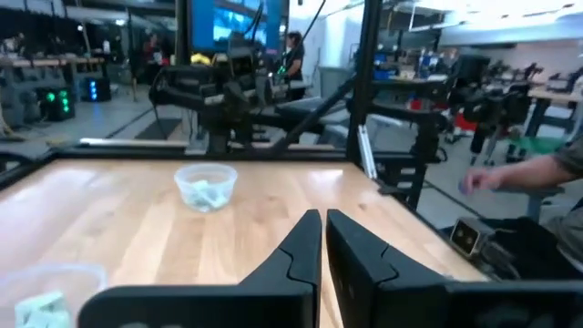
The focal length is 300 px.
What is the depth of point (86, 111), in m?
3.89
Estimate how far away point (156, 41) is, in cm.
427.8
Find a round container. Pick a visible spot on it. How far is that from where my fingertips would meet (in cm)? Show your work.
Where the fingertips would meet: pixel (321, 218), depth ≈ 11.0 cm
Round container: pixel (201, 186), depth ≈ 48.4 cm
Forward = object depth - fingertip depth = 48.4 - 11.0 = 37.4 cm
Right of the fingertips ≈ -16.2 cm
Down from the fingertips ≈ 1.3 cm
Total distance = √(forward² + right² + down²) = √(37.4² + (-16.2)² + 1.3²) = 40.8 cm
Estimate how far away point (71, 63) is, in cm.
389.5
